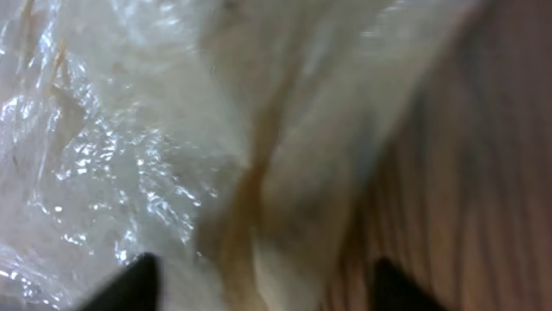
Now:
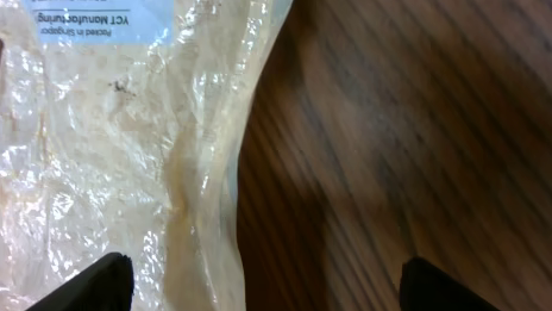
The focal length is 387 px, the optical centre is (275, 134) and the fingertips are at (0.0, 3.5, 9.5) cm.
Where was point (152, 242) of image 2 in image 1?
[208, 198]
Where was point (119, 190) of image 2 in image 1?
[173, 129]
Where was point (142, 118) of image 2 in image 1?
[244, 52]
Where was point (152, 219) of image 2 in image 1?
[215, 174]
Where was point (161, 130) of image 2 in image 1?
[261, 72]
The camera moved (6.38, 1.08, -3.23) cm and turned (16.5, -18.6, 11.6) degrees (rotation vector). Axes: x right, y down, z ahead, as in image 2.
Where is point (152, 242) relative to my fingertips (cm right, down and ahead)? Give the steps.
Match in image 1: (208, 198)
Lens distortion: small
Corrected for the turn = (208, 198) rotated by (-16.5, 18.6, -11.6) degrees = (363, 323)
Shift in x = 363 - 152 = 211 px
Pixels from centre = 363 - 275 = 88 px
Depth = (focal length × move right - pixels from centre × move ahead) / shift = (387 × 6.38 - 88 × (-3.23)) / 211 = (2469.06 - (-284.24)) / 211 = 2753.3 / 211 = 13.0 cm
Right of the camera = (x - centre x) × depth / focal length = (152 - 275) × 13.0 / 387 = -4.1 cm
Down from the camera = (y - centre y) × depth / focal length = (242 - 134) × 13.0 / 387 = 3.6 cm
From the fingertips = (right, down, depth) - fingertips = (-4.1, 3.6, 13.0) - (0.0, 3.5, 9.5) = (-4.1, 0.1, 3.5) cm
Between the fingers? no
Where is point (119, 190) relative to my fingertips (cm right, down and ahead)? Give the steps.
Match in image 1: (173, 129)
Lens distortion: small
Corrected for the turn = (173, 129) rotated by (-16.5, 18.6, -11.6) degrees = (312, 250)
Shift in x = 312 - 119 = 193 px
Pixels from centre = 312 - 275 = 37 px
Depth = (focal length × move right - pixels from centre × move ahead) / shift = (387 × 6.38 - 37 × (-3.23)) / 193 = (2469.06 - (-119.51)) / 193 = 2588.57 / 193 = 13.4 cm
Right of the camera = (x - centre x) × depth / focal length = (119 - 275) × 13.4 / 387 = -5.4 cm
Down from the camera = (y - centre y) × depth / focal length = (190 - 134) × 13.4 / 387 = 1.9 cm
From the fingertips = (right, down, depth) - fingertips = (-5.4, 1.9, 13.4) - (0.0, 3.5, 9.5) = (-5.4, -1.6, 3.9) cm
Between the fingers? no
